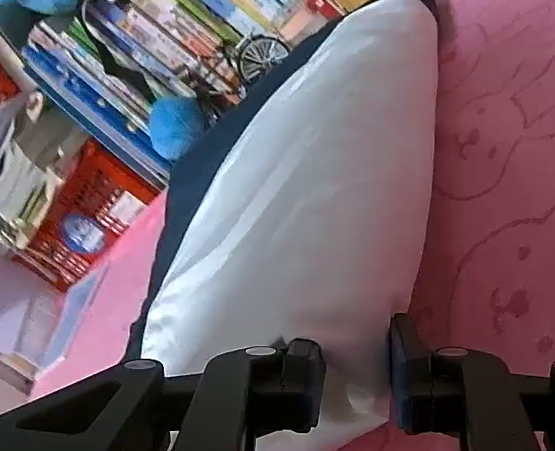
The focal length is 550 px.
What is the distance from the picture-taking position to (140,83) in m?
0.655

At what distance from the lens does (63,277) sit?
3.028 feet

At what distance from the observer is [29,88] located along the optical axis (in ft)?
2.229

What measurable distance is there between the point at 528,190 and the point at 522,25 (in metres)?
0.130

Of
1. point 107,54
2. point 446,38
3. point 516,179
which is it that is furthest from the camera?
point 107,54

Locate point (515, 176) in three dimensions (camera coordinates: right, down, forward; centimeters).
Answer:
(9.9, -2.0, 21.5)

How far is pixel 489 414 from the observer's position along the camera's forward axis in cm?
7.0

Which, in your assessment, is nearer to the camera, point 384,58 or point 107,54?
point 384,58

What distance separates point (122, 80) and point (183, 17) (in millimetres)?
113

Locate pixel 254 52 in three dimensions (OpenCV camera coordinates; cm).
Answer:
(-3.0, -20.1, 62.8)

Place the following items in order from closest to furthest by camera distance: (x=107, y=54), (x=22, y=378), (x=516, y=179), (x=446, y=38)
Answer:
(x=516, y=179) → (x=446, y=38) → (x=107, y=54) → (x=22, y=378)

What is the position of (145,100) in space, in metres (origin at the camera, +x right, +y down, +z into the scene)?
(-0.170, -0.154, 0.674)

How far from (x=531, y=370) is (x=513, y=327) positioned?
20 millimetres

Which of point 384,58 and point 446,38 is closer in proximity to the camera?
point 384,58

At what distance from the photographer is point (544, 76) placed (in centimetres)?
23.5

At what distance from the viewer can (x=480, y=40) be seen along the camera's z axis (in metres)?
0.305

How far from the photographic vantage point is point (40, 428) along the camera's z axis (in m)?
0.075

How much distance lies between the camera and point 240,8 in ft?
1.996

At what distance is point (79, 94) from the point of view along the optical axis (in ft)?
2.203

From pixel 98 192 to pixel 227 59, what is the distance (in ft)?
0.903

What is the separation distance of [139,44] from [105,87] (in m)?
0.072

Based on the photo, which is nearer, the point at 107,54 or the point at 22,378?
the point at 107,54

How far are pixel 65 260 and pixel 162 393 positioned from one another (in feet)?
2.863
